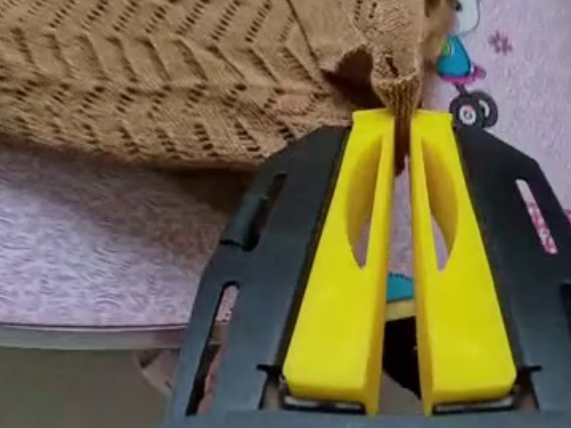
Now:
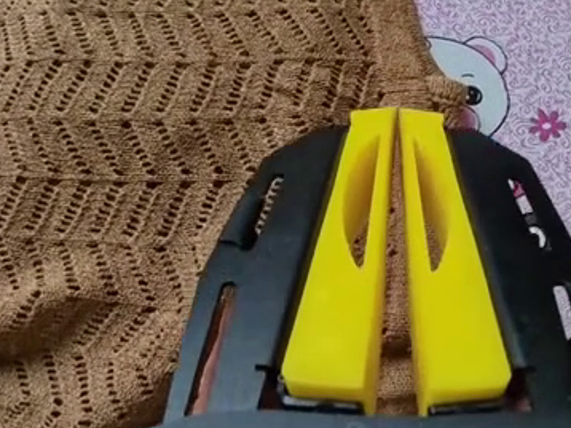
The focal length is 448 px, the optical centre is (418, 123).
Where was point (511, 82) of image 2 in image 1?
[482, 8]
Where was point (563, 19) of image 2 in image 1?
out of view
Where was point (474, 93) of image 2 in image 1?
[457, 5]
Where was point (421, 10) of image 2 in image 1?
out of view
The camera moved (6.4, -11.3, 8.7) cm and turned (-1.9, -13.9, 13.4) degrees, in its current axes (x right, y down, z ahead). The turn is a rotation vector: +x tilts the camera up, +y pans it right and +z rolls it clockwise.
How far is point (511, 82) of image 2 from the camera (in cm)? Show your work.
Same point in image 1: (482, 8)
Lens distortion: small
With the camera's turn undone = (482, 8) rotated by (1.9, 13.9, -13.4) degrees = (566, -41)
Disparity in y = -41 - 82 = -123 px
Pixels from centre = -41 - 123 = -164 px
Depth = (focal length · move down - pixels from centre · move ahead) / disparity = (448 · (-11.3) - (-164) · 8.7) / (-123) = (-5062.4 - (-1426.8)) / (-123) = -3635.6 / (-123) = 29.6 cm
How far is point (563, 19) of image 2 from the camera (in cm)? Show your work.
Same point in image 1: out of view, so can't triangulate
Depth by eye ≈ 32.3 cm
